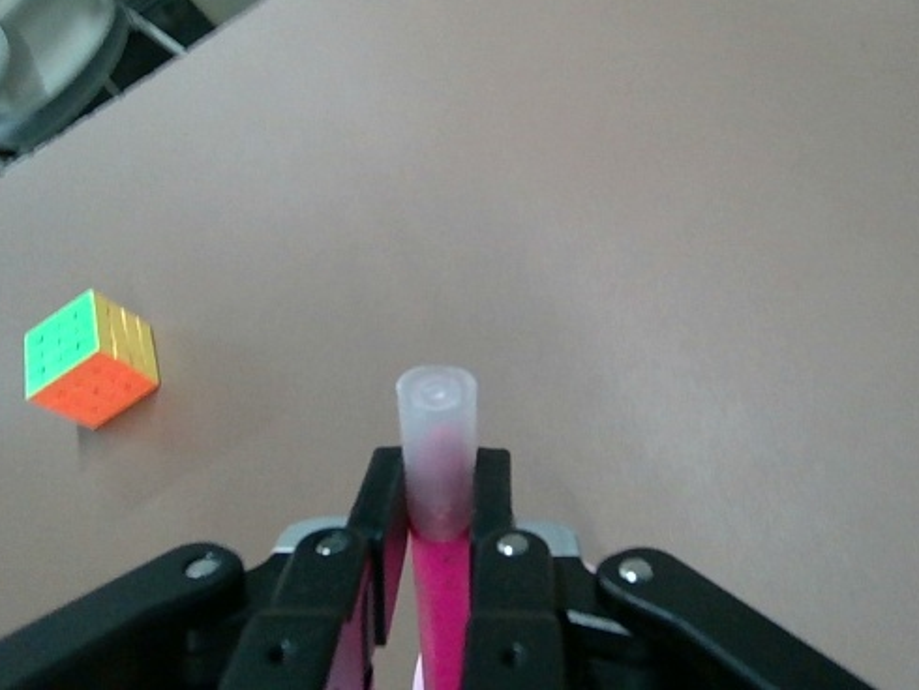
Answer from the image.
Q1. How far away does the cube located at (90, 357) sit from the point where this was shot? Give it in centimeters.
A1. 47.7 cm

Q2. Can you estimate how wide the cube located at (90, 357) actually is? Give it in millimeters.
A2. 92 mm

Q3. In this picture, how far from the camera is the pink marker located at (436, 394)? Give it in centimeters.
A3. 14.3 cm

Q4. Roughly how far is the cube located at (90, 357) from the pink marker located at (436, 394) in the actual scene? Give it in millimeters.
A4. 420 mm

